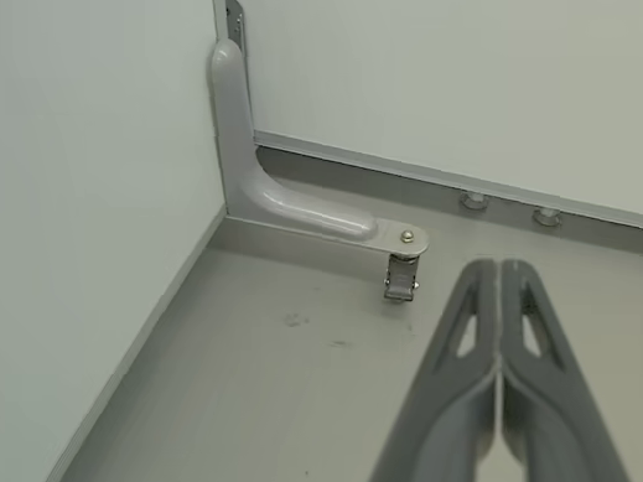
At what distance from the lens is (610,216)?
686 mm

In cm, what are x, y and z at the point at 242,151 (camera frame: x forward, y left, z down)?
(60.5, 7.0, -8.4)

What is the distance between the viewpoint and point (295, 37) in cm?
65.2

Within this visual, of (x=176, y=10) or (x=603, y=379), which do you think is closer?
(x=176, y=10)

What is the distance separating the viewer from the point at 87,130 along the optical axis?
1.328ft

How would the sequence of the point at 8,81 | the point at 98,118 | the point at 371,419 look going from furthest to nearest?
1. the point at 371,419
2. the point at 98,118
3. the point at 8,81

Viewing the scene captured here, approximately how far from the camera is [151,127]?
477 mm

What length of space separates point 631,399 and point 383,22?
468 millimetres

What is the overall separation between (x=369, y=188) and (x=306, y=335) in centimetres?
24.9

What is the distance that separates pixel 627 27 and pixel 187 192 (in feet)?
1.43

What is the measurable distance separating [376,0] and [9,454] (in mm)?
473

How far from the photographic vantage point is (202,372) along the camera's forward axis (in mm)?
612

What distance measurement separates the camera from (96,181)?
42.4 centimetres

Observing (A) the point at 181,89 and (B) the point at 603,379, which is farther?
(B) the point at 603,379

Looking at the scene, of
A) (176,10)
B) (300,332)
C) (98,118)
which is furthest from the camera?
(300,332)

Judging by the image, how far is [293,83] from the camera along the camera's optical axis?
689 millimetres

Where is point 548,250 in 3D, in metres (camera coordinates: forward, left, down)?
(0.736, -0.288, 0.012)

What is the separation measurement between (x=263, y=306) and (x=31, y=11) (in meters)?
0.39

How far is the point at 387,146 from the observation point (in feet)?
2.33

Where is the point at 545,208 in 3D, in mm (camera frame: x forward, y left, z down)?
(709, -274, -41)

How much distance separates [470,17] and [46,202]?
407mm

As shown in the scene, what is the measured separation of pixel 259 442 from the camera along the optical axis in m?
0.56
